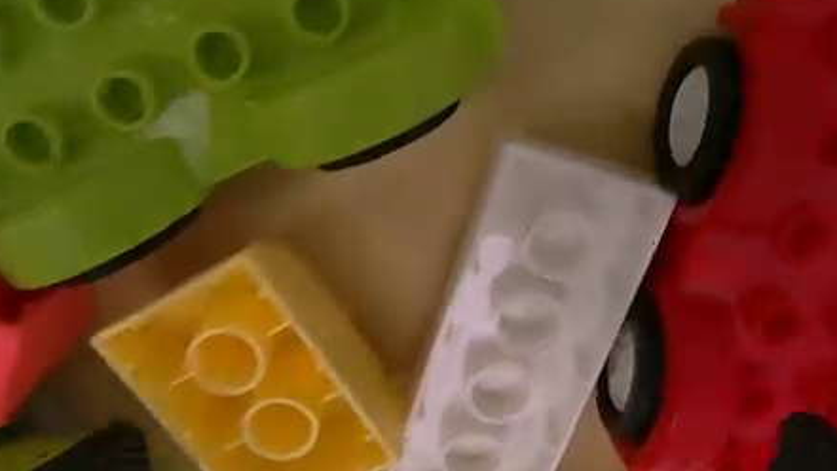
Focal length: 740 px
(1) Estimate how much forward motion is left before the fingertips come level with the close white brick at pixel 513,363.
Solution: 4.2 centimetres.
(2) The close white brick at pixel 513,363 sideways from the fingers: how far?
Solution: Right by 1.0 centimetres.
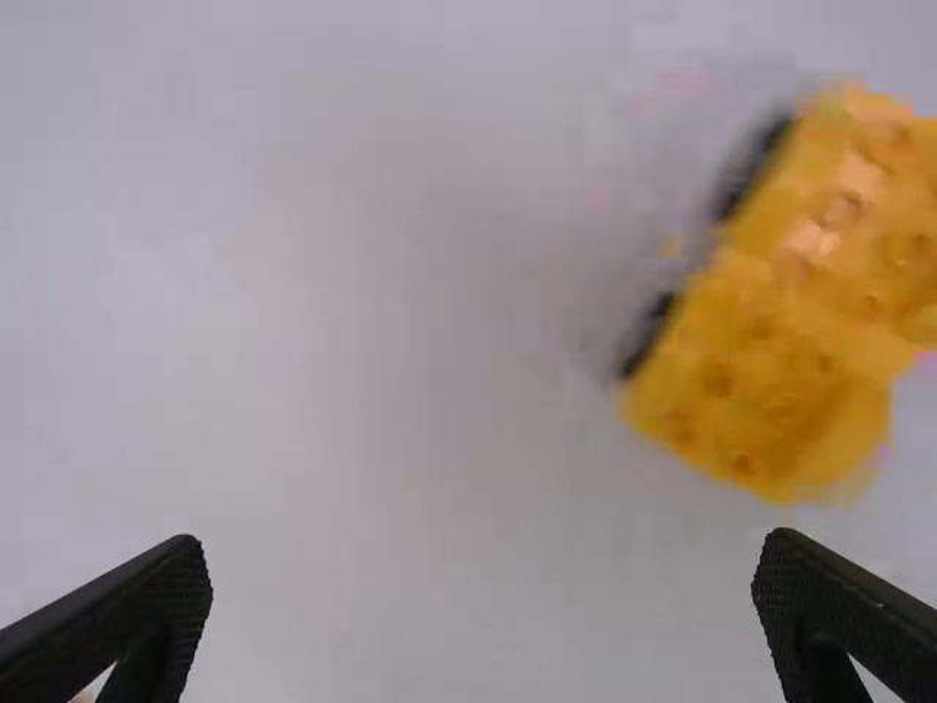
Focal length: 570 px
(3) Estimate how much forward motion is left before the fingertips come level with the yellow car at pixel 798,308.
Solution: 5.6 centimetres.
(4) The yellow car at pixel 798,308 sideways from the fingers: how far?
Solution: Right by 7.5 centimetres.
